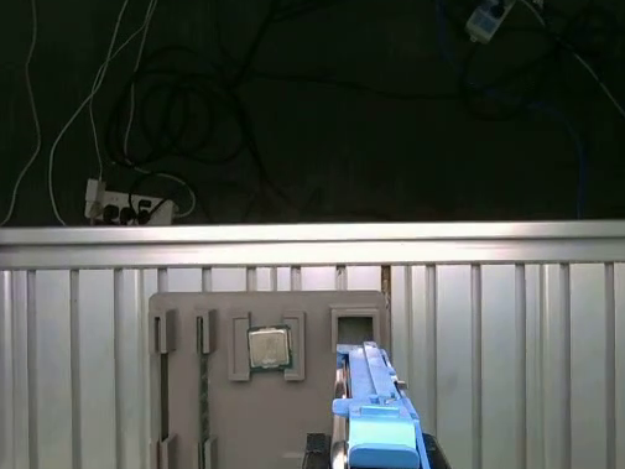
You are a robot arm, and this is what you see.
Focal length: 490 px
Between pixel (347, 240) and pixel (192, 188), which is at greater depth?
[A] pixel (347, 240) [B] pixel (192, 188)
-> B
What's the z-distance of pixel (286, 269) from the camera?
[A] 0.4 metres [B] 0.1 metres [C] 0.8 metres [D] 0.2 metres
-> A
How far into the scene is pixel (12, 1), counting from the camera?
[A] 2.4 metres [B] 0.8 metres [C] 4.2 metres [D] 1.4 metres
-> D
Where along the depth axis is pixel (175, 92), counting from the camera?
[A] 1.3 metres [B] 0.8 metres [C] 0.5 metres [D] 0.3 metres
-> A
